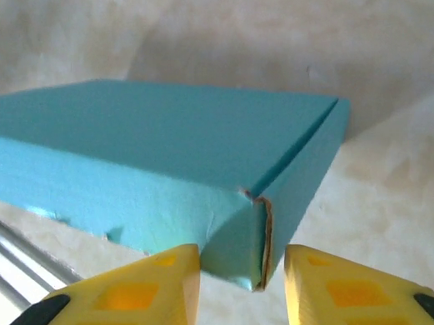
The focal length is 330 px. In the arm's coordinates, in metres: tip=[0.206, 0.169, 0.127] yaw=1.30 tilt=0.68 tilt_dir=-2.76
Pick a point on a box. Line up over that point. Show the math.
Box: at (141, 142)
Spot straight below the gripper: (243, 260)
Error right in the picture ≈ -0.041 m
Error up in the picture ≈ 0.035 m
Picture right, in the arm's axes = (cos(yaw), sin(yaw)) = (cos(1.30), sin(1.30)) = (0.267, 0.964)
Picture up, in the arm's axes = (-sin(yaw), cos(yaw)) = (-0.964, 0.267)
Move = error right × picture right + error up × picture up = -0.041 × (0.267, 0.964) + 0.035 × (-0.964, 0.267) = (-0.045, -0.030) m
Goal = tip + move = (0.206, 0.169) + (-0.045, -0.030) = (0.161, 0.139) m
Length of the move = √((-0.045)² + (-0.030)²) = 0.054 m
Lined up before the move (within 0.02 m)? 0.054 ≥ 0.02, so no
